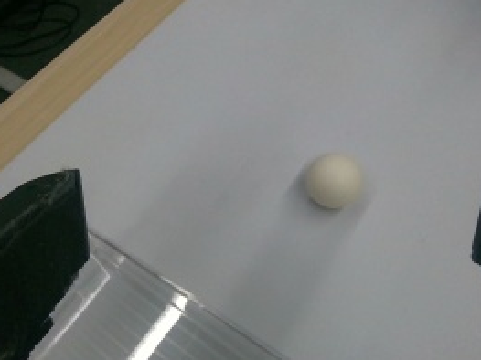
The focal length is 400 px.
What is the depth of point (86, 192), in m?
0.33
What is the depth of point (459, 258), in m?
0.27
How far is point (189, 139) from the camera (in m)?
0.34
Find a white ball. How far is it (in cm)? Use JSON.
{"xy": [335, 176], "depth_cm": 26.9}
